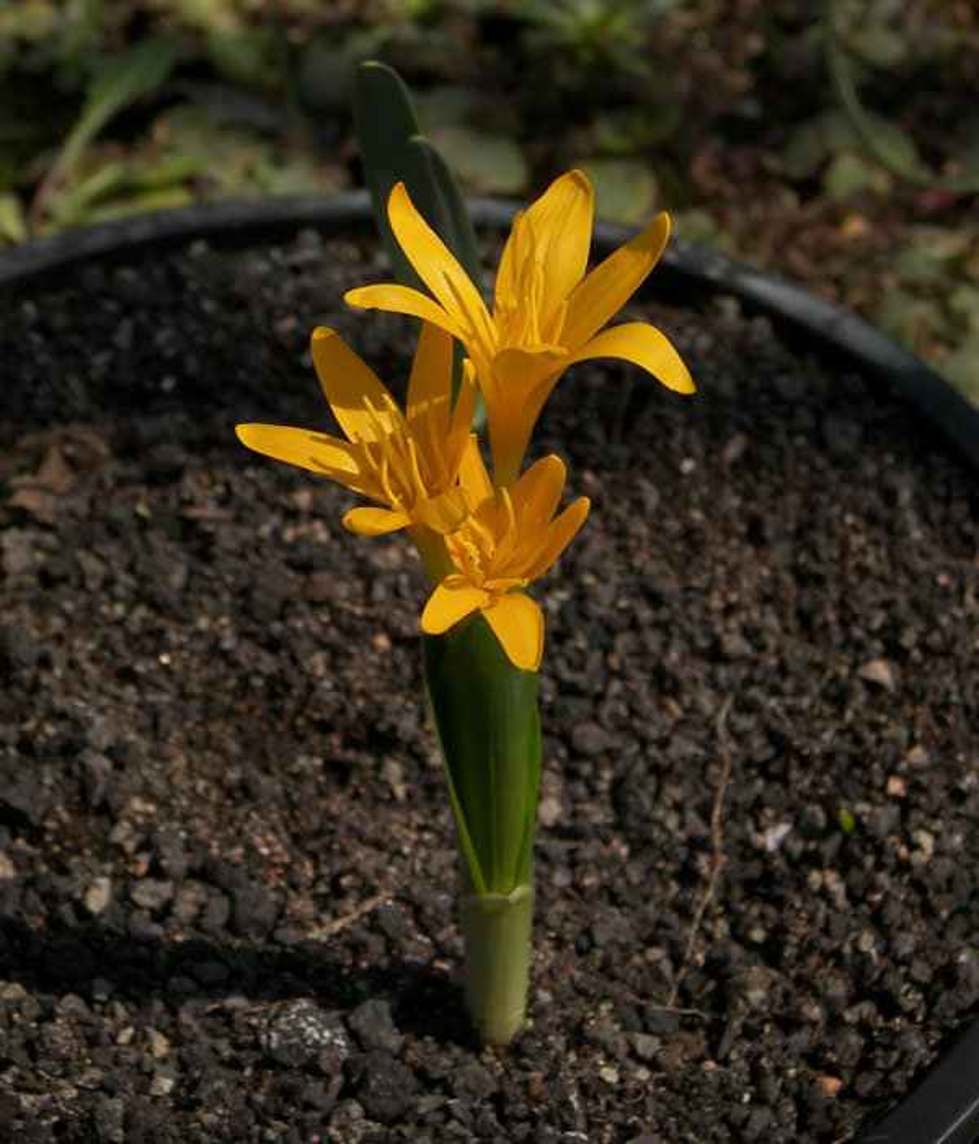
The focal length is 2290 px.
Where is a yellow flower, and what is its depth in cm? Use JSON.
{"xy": [532, 309], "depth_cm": 23.8}
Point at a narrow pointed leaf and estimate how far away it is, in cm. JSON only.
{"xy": [384, 149], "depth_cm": 27.9}
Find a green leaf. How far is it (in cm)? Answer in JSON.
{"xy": [485, 751], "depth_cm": 25.5}
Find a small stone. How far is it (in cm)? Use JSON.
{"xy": [301, 1033], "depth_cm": 28.7}
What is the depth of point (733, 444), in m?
0.37
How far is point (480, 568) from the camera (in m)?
0.24
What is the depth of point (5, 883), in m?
0.30
